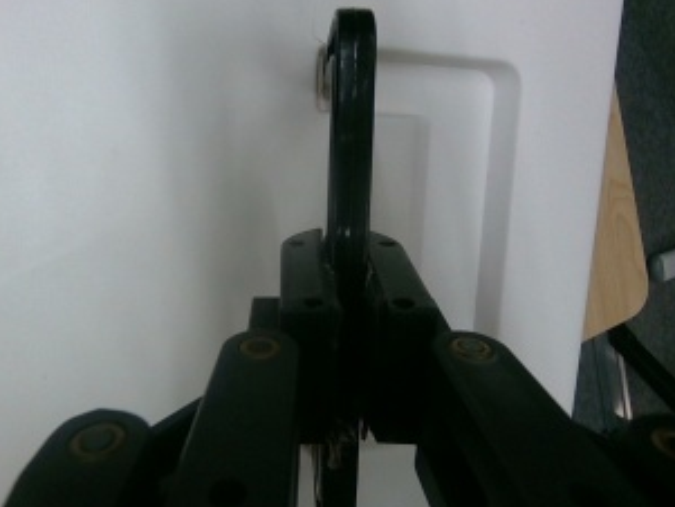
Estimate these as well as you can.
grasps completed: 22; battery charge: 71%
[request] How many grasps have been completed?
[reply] 22 grasps have been completed.
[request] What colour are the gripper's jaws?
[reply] The gripper's jaws are black.
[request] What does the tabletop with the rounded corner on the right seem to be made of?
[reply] It seems to be made of wood, or something with a wood-grain finish.
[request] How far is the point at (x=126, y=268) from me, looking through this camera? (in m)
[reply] ~0.183 metres
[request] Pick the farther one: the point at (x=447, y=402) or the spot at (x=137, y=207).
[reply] The spot at (x=137, y=207)
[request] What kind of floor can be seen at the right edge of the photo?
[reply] The floor at the right edge looks like dark carpet.
